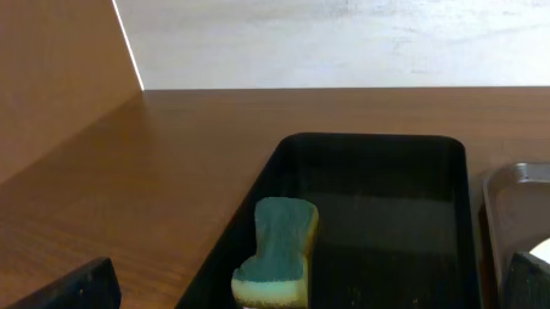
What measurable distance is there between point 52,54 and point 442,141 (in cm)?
55.8

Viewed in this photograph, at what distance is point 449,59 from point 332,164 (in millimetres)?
263

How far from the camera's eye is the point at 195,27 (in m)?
0.661

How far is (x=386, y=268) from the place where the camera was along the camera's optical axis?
12.19 inches

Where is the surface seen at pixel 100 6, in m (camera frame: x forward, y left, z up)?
(0.675, 0.288, 0.246)

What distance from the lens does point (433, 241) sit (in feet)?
1.056

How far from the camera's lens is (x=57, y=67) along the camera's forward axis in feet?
2.013

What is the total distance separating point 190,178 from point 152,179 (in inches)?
1.92

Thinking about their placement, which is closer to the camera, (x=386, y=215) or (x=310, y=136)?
(x=386, y=215)

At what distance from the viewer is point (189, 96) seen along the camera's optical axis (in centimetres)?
70.1

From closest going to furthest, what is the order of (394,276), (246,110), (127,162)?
(394,276) < (127,162) < (246,110)

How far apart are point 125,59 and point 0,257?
0.413m

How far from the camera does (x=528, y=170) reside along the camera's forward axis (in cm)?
35.7

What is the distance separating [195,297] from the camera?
277 mm

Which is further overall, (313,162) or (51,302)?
(313,162)

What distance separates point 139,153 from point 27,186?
5.41 inches

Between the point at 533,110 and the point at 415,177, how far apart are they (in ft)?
0.689

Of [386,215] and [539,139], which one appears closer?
[386,215]

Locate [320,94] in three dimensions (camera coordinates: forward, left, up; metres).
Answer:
(0.618, -0.073, 0.095)

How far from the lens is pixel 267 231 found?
0.326m

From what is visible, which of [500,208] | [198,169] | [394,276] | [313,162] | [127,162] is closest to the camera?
[394,276]

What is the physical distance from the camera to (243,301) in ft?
0.960

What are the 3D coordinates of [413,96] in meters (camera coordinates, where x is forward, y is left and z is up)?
(0.554, -0.201, 0.084)
